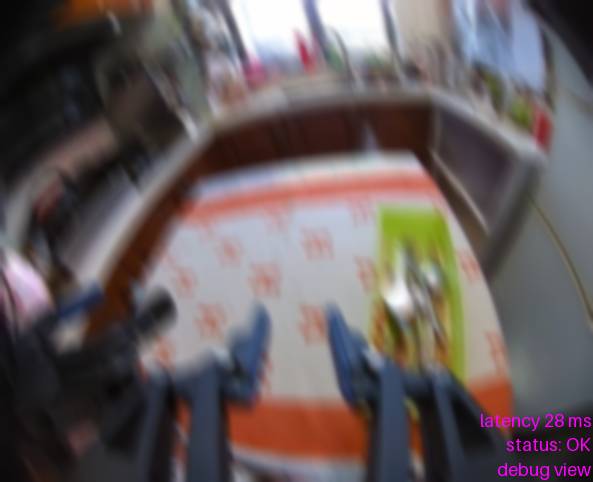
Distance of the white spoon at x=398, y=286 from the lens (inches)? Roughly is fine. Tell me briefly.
Somewhere near 11 inches.
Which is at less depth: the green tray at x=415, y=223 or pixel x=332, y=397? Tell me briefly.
Pixel x=332, y=397 is in front.
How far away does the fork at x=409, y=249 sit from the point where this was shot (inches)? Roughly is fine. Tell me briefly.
Approximately 13 inches.
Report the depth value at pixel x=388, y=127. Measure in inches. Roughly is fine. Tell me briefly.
Close to 36 inches.
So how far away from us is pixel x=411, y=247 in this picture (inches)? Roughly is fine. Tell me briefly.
Somewhere near 13 inches.
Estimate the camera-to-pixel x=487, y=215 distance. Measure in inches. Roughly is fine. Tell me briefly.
22 inches.
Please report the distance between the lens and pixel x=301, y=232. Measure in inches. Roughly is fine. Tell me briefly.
17 inches, roughly.
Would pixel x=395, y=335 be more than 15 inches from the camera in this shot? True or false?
False.
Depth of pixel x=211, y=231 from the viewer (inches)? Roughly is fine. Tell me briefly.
Somewhere near 19 inches.
